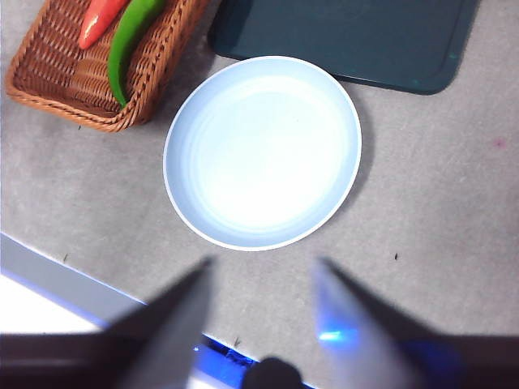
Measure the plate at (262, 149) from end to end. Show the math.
Real span ≈ 19.9 cm
Edges: (170, 200), (353, 108)
Span in the image = √((353 − 170)² + (200 − 108)²) = 205 px
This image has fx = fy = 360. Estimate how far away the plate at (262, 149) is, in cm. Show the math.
Depth = focal length × real span ÷ span in the image = 360 × 19.9 ÷ 205 = 34.9 cm
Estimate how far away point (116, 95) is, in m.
0.409
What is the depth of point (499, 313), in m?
0.287
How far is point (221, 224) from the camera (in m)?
0.368
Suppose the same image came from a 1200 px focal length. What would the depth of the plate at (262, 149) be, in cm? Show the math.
Depth = focal length × real span ÷ span in the image = 1200 × 19.9 ÷ 205 = 116.5 cm
